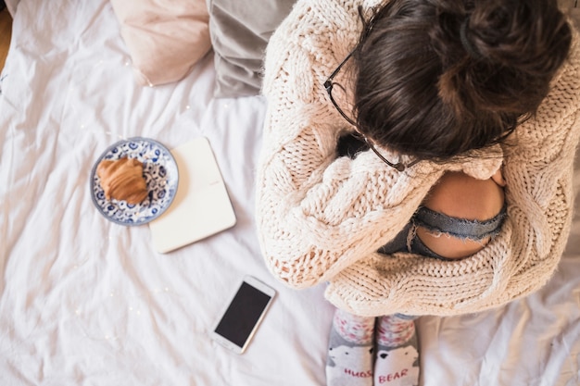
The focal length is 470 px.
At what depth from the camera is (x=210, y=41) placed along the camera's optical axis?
102 centimetres

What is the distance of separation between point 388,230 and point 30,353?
72 cm

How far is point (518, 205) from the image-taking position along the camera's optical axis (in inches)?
25.6

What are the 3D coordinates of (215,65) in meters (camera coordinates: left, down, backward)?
(0.16, -0.27, -1.01)

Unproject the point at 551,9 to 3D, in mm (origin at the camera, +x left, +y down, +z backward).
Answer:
(-202, -141, -365)

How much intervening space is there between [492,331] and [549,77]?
59 centimetres

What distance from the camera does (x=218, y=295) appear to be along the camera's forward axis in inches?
36.4

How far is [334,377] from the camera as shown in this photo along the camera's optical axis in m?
0.87

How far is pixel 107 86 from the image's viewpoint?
104 cm

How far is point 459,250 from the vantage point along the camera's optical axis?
0.66 m

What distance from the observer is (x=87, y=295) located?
921 millimetres

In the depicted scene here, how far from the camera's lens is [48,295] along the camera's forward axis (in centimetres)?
92

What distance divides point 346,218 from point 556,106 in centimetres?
29

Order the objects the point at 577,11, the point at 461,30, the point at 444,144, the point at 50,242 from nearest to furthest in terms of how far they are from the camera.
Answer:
the point at 461,30 < the point at 444,144 < the point at 577,11 < the point at 50,242

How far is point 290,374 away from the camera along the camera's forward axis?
2.85ft

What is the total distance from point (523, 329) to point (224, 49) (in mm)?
765

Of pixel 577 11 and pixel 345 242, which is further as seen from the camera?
pixel 577 11

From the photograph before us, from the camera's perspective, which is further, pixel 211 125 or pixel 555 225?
pixel 211 125

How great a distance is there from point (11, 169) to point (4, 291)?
245 millimetres

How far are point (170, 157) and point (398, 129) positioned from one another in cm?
64

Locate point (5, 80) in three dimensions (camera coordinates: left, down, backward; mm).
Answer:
(623, -245, -1037)

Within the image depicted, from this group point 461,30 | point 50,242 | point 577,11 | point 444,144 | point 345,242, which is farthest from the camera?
point 50,242

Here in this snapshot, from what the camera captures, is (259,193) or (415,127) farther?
(259,193)
